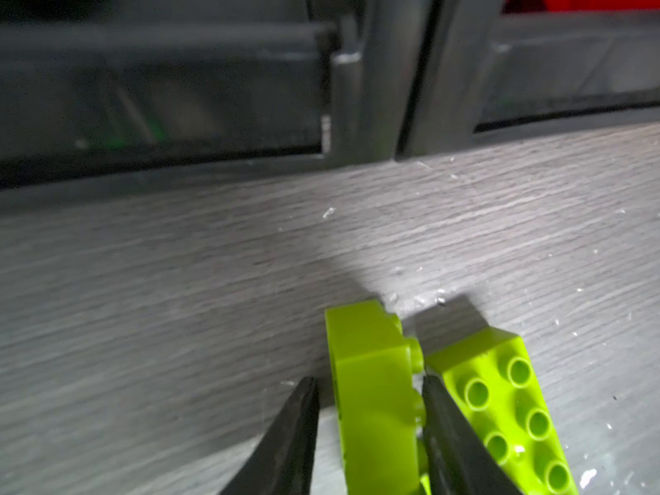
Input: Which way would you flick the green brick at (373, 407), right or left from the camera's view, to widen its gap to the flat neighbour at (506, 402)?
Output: Left.
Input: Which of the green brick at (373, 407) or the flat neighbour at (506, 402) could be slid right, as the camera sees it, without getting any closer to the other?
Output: The flat neighbour.
